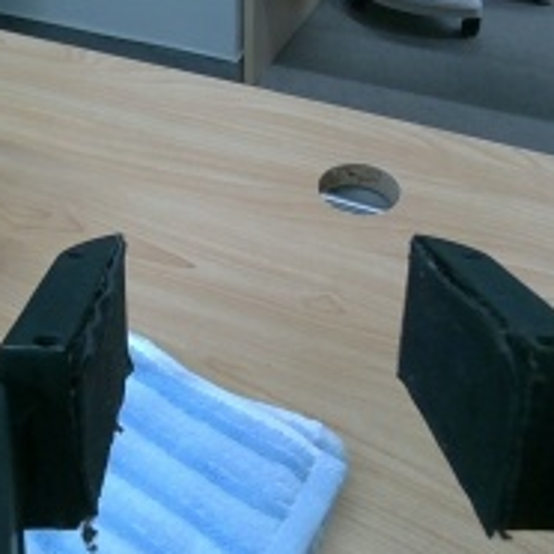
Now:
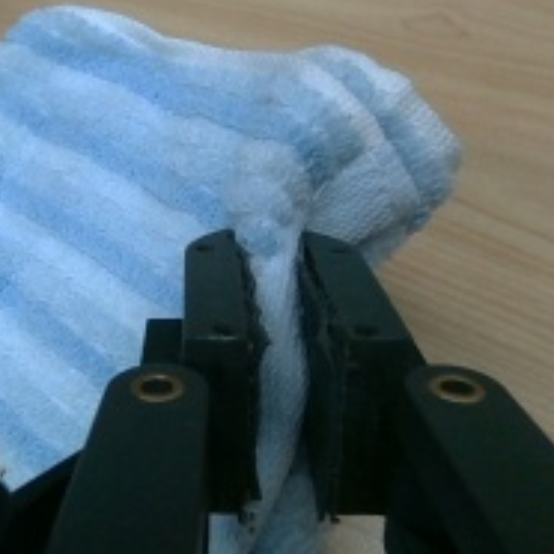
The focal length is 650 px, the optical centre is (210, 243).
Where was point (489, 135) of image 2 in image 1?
[356, 384]
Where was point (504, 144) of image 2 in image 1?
[365, 390]
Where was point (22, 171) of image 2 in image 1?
hidden
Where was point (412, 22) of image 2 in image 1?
[309, 301]
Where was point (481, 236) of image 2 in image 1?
[350, 453]
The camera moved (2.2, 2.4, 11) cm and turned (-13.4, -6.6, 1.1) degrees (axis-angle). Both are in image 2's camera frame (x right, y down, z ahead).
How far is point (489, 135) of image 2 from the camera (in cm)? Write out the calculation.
In image 1: (356, 384)
Lens distortion: small
With the camera's turn undone = (356, 384) rotated by (13.4, 6.6, -1.1) degrees = (434, 228)
Disparity in y = 228 − 135 = 93 px
Pixels from centre = 228 − 243 = -15 px
Depth = (focal length × move down − pixels from centre × move ahead) ÷ disparity = (650 × 2.4 − (-15) × 11) ÷ 93 = (1560 − (-165)) ÷ 93 = 1725 ÷ 93 = 18.5 cm
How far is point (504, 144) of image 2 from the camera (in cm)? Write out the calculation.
In image 1: (365, 390)
Lens distortion: small
With the camera's turn undone = (365, 390) rotated by (13.4, 6.6, -1.1) degrees = (443, 234)
Disparity in y = 234 − 144 = 90 px
Pixels from centre = 234 − 243 = -9 px
Depth = (focal length × move down − pixels from centre × move ahead) ÷ disparity = (650 × 2.4 − (-9) × 11) ÷ 90 = (1560 − (-99)) ÷ 90 = 1659 ÷ 90 = 18.4 cm
